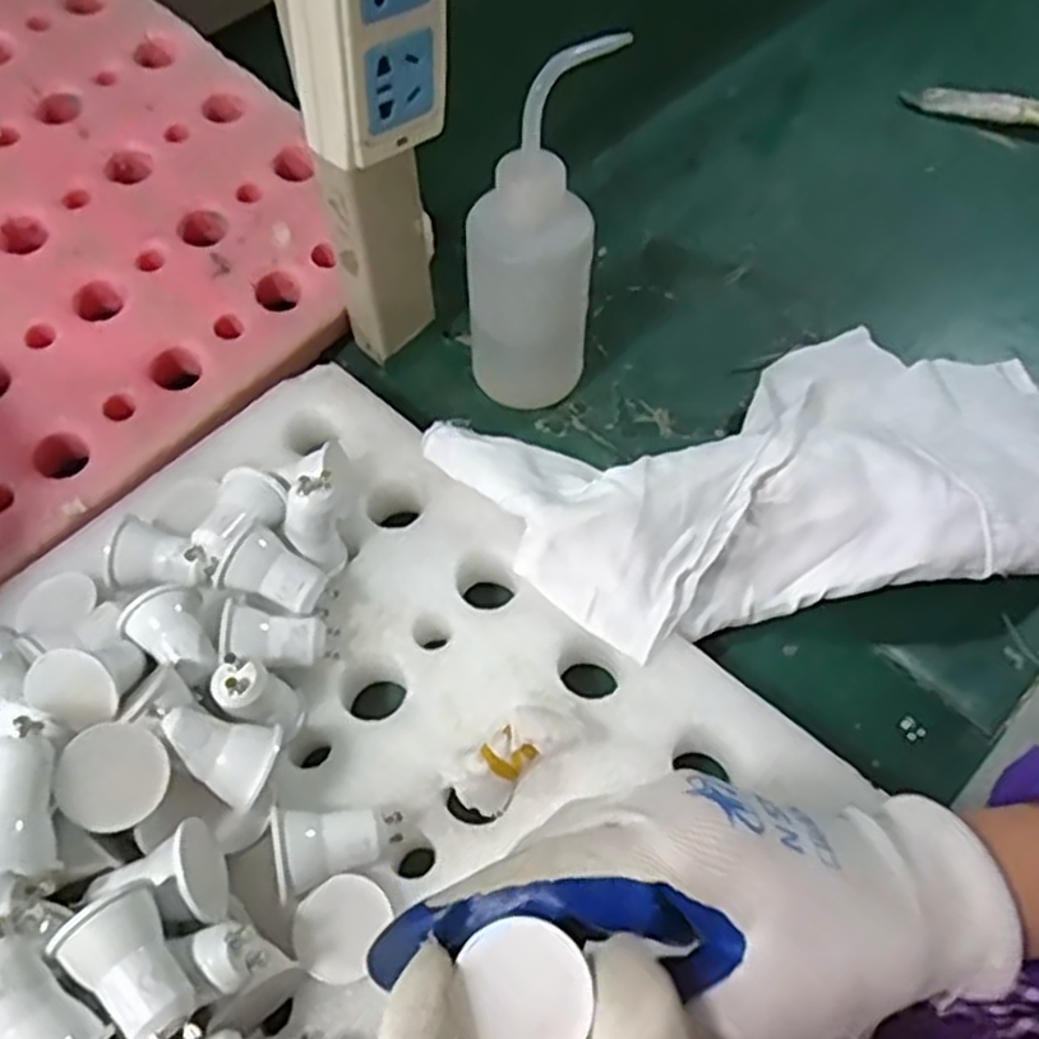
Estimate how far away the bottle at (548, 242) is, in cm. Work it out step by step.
Opposite edges: (568, 47), (512, 409)
Real span ≈ 18.2 cm
Apparent span = √((568 − 512)² + (409 − 47)²) = 366 px
Focal length ≈ 890 px
Depth = focal length × real span / apparent span = 890 × 18.2 / 366 = 44.3 cm
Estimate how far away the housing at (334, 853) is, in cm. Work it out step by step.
Opposite edges: (272, 838), (402, 838)
Real span ≈ 4.7 cm
Apparent span = 402 − 272 = 130 px
Depth = focal length × real span / apparent span = 890 × 4.7 / 130 = 32.2 cm
